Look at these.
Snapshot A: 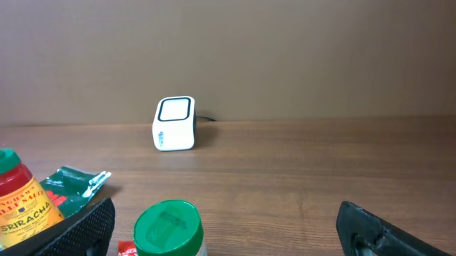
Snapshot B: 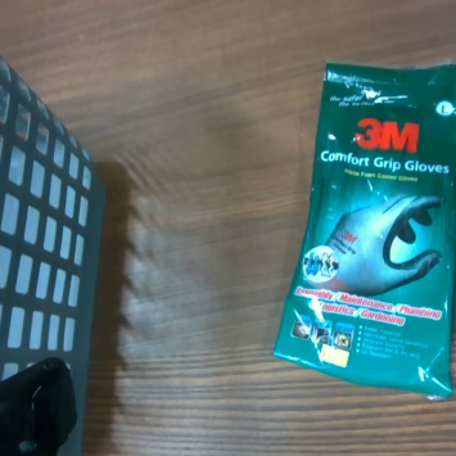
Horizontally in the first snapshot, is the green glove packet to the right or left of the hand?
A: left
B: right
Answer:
A
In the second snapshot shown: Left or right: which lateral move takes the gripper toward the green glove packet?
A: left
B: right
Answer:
B
